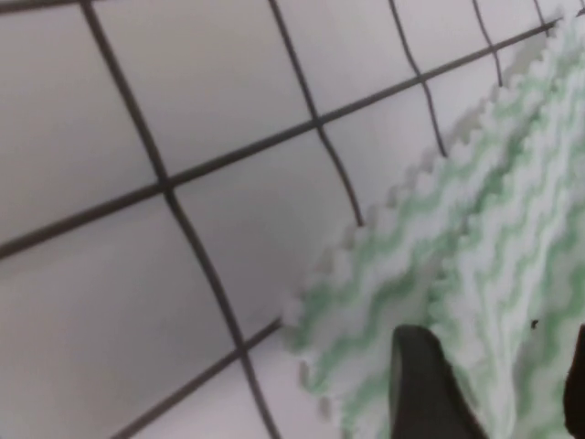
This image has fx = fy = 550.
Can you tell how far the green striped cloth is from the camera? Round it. ~0.17 m
